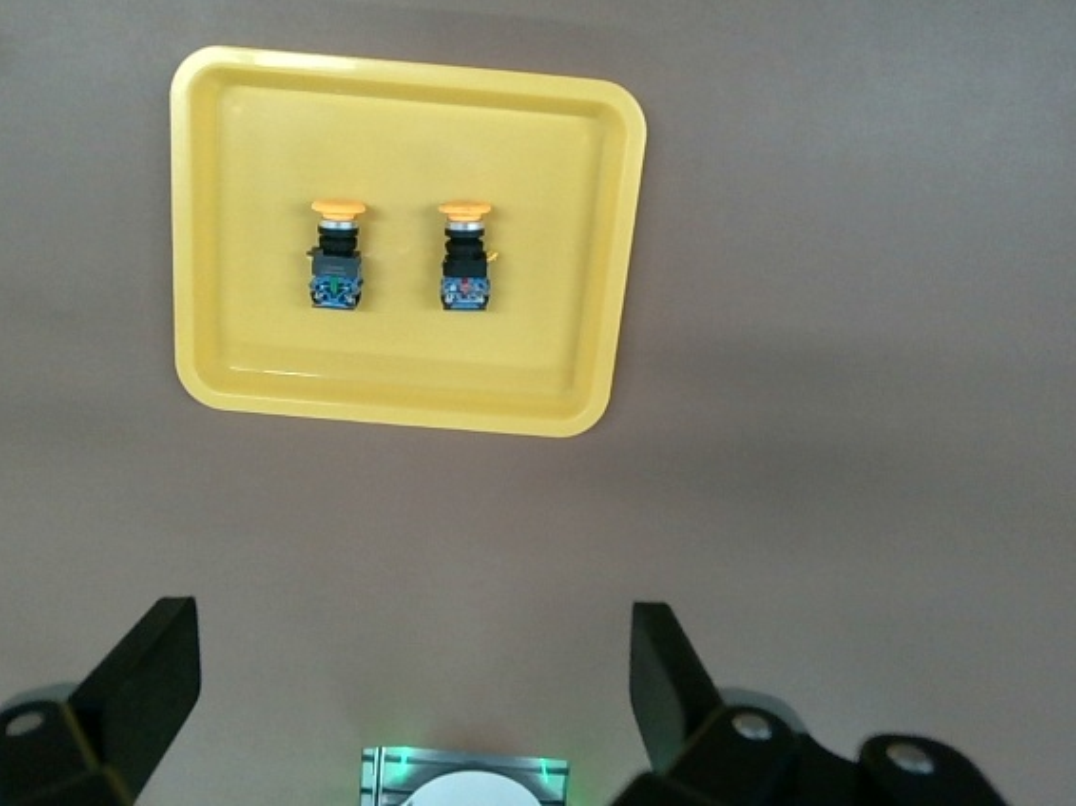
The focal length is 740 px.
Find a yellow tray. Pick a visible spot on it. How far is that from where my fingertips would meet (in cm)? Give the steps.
Where the fingertips would meet: at (424, 620), depth ≈ 16.4 cm
Yellow tray: at (280, 132), depth ≈ 54.1 cm
Ahead = object depth − fingertip depth = 54.1 − 16.4 = 37.7 cm
Right of the fingertips ≈ -13.1 cm
Down from the fingertips ≈ -22.2 cm
Straight-line distance = √(ahead² + right² + down²) = √(37.7² + (-13.1)² + (-22.2)²) = 45.7 cm
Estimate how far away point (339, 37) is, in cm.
52.4
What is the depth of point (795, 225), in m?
0.558
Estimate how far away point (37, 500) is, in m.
0.623
